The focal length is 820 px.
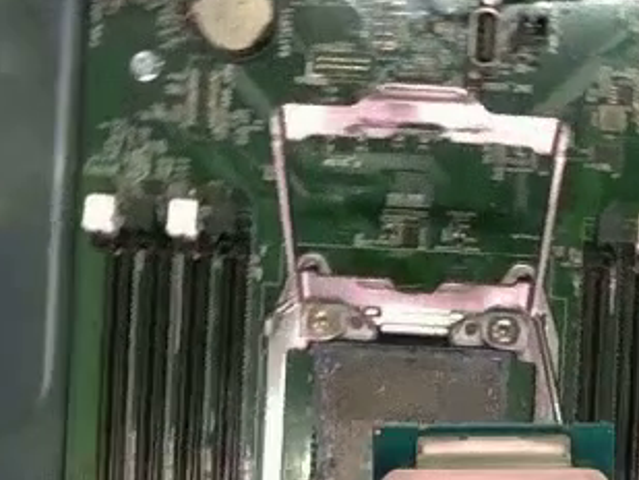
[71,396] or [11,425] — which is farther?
[71,396]

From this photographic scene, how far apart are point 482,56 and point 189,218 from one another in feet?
0.271

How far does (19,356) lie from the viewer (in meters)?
0.209

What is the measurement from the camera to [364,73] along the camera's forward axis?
0.218 metres

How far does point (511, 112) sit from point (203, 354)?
0.103 meters

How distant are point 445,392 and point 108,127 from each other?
113 millimetres

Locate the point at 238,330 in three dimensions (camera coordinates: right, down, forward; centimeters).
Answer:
(-2.0, 2.3, 22.0)

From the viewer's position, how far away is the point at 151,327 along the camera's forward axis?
0.731ft

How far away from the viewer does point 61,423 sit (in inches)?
9.00

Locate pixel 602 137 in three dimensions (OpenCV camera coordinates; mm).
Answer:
(75, -27, 209)

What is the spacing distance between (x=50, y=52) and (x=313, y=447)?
0.392 ft

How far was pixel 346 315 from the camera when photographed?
213 millimetres

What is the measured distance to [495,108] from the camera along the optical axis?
21.2cm

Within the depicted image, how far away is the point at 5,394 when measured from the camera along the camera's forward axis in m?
0.203

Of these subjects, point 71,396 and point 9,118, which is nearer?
point 9,118

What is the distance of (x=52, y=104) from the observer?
0.217 m

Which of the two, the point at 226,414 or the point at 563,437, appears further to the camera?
the point at 226,414
